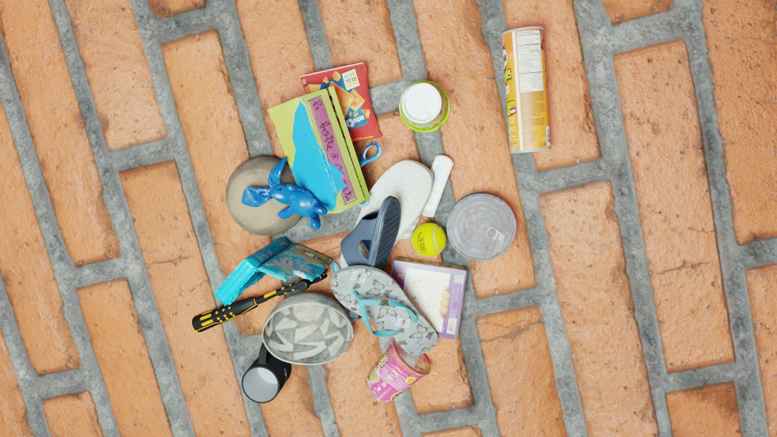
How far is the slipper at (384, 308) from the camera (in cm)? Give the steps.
Opposite edges: (335, 262), (416, 355)
Physical size parallel to the image plane ≈ 22.5 cm
Size in the image = sqrt((416 - 335)^2 + (355 - 262)^2) = 123 px
Focal length ≈ 560 px
Distance = focal length * physical size / size in the image = 560 * 22.5 / 123 = 102.4 cm
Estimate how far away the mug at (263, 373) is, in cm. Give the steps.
Opposite edges: (277, 358), (251, 400)
Physical size parallel to the image plane ≈ 10.0 cm
Size in the image = sqrt((277 - 251)^2 + (400 - 358)^2) = 49 px
Distance = focal length * physical size / size in the image = 560 * 10.0 / 49 = 114.3 cm
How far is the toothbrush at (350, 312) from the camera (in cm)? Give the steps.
Opposite edges: (332, 263), (353, 323)
Physical size parallel to the image plane ≈ 13.0 cm
Size in the image = sqrt((353 - 332)^2 + (323 - 263)^2) = 64 px
Distance = focal length * physical size / size in the image = 560 * 13.0 / 64 = 113.8 cm
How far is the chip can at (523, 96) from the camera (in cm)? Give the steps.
Opposite edges: (522, 27), (530, 151)
Physical size parallel to the image plane ≈ 22.6 cm
Size in the image = sqrt((530 - 522)^2 + (151 - 27)^2) = 124 px
Distance = focal length * physical size / size in the image = 560 * 22.6 / 124 = 102.1 cm
